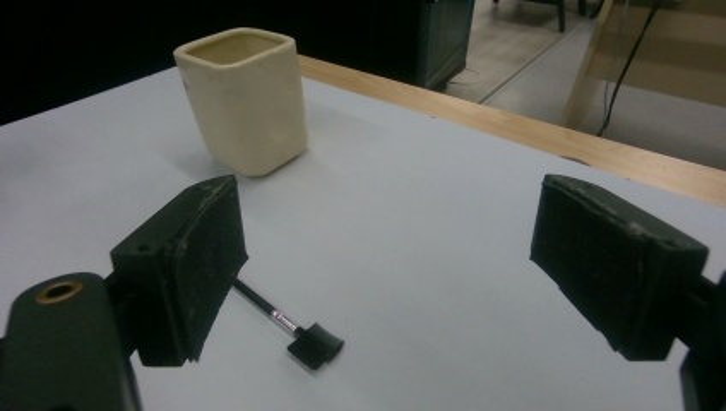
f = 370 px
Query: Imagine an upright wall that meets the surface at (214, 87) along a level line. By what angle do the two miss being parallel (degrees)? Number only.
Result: 0
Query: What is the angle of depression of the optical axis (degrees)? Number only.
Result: 41
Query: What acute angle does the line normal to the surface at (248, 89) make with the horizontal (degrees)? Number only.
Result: 0
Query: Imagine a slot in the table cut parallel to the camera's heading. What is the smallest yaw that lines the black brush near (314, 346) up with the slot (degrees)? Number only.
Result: 55
